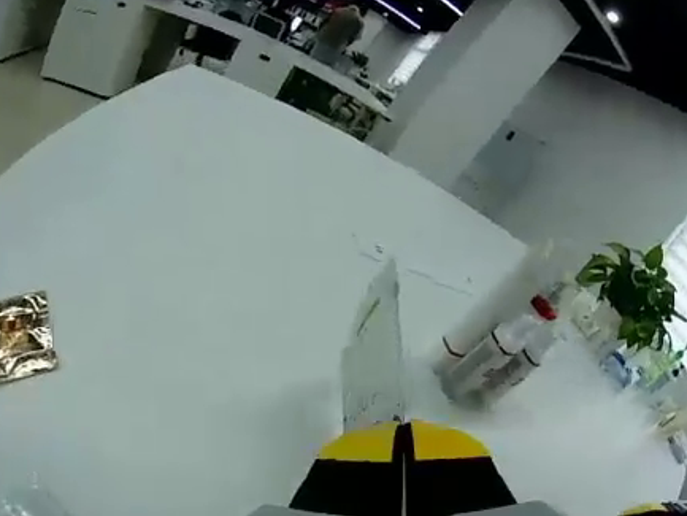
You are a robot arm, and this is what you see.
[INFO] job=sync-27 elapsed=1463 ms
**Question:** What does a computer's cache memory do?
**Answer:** It keeps frequently used data close to the processor so it can be reached quickly.

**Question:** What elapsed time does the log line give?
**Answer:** 1463 ms

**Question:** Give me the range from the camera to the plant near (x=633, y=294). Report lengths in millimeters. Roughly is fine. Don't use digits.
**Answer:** Six hundred eighty-two millimetres.

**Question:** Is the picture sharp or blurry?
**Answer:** The picture is rather soft and hazy, with fine details hard to make out.

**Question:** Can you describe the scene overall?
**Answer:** A tilted, wide view shows a large white surface with a gripper reaching in from the bottom edge. A shiny gold-coloured item is on the left, while bottles and a leafy green plant are on the right. Behind them is an indoor room with desks and a pale pillar.

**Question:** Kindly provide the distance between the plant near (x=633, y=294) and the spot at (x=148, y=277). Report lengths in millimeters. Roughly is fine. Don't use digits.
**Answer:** One thousand seventy-three millimetres.

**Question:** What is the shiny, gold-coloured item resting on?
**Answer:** The white table

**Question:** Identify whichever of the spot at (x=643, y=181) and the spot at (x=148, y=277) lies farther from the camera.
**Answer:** The spot at (x=643, y=181).

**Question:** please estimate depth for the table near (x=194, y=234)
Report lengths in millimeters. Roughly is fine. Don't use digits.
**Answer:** Two hundred ninety-four millimetres.

